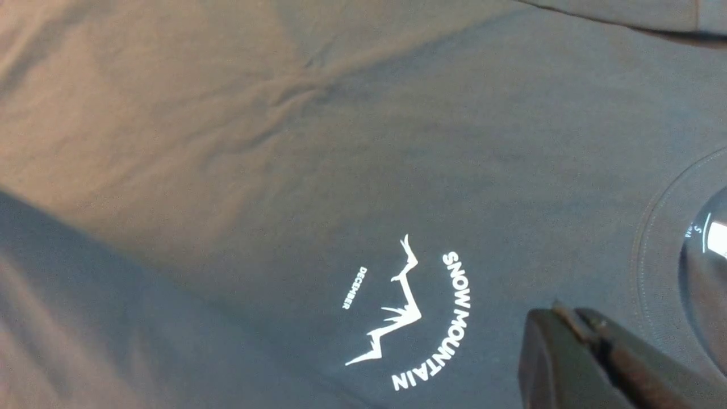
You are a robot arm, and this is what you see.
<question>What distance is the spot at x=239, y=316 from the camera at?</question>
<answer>338 millimeters</answer>
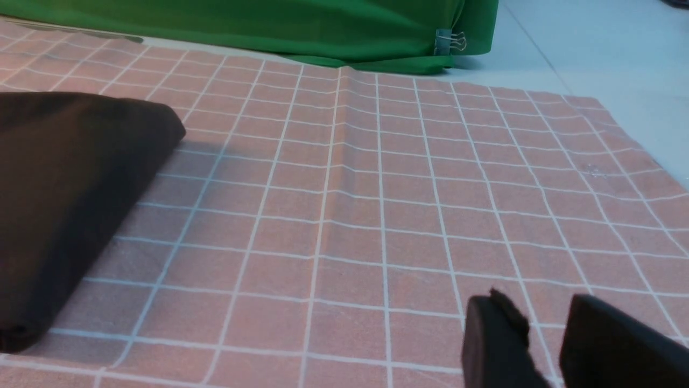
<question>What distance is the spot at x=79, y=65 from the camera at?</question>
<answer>547 millimeters</answer>
